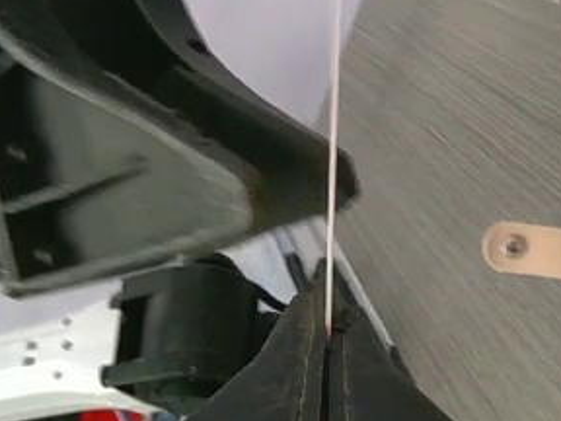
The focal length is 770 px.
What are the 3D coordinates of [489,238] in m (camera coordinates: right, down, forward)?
(0.088, 0.012, 0.313)

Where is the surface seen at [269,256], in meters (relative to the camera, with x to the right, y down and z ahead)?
(-0.008, 0.041, 0.679)

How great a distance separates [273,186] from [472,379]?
22.7 centimetres

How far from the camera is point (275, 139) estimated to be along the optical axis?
0.198 meters

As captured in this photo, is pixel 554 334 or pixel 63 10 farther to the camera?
pixel 554 334

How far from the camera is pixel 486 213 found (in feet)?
1.303

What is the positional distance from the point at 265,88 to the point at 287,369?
0.624 meters

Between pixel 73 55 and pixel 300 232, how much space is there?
17.78 inches

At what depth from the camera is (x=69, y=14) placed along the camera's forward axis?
23.4 centimetres

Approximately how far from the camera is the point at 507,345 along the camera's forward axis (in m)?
0.355

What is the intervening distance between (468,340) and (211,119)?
23.2cm

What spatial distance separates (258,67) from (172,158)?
0.534 m

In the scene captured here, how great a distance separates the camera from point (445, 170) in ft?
1.467

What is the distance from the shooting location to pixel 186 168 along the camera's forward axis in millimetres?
179

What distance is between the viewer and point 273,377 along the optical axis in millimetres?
100

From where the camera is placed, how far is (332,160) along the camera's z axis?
19.0 centimetres

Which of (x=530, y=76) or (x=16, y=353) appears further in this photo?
(x=16, y=353)

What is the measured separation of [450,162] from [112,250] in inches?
11.29

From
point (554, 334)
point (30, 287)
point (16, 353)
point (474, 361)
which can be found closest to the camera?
point (30, 287)

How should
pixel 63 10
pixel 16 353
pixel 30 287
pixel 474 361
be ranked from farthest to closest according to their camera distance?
pixel 16 353 > pixel 474 361 > pixel 63 10 > pixel 30 287

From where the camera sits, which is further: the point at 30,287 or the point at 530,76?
the point at 530,76

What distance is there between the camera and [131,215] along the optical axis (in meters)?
0.191

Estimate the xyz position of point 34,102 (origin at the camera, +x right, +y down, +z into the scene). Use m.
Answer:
(-0.065, -0.029, 0.209)
